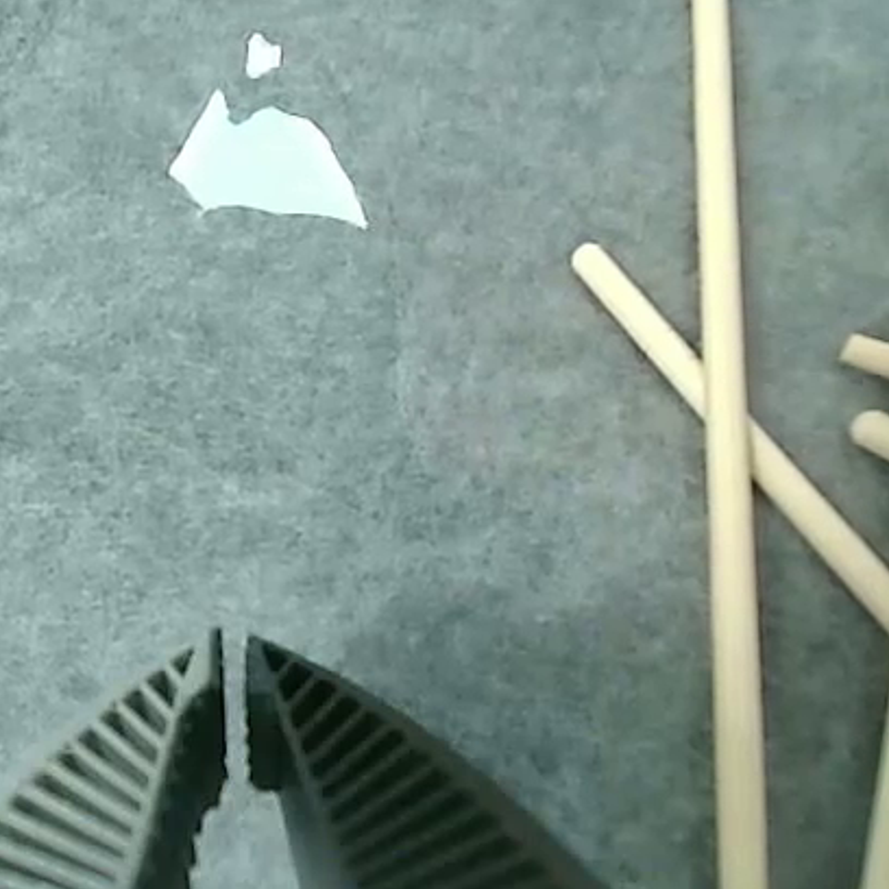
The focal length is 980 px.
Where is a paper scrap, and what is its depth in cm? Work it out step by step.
Pixel: (273, 160)
Edges: (263, 211), (295, 116)
Apparent size = sqrt((295 - 263)^2 + (211 - 116)^2) = 100 px
Physical size ≈ 2.0 cm
Distance from the camera = focal length * physical size / apparent size = 980 * 2.0 / 100 = 19.6 cm
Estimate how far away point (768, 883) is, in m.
0.138
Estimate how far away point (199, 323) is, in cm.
17.9
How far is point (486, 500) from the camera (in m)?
0.160
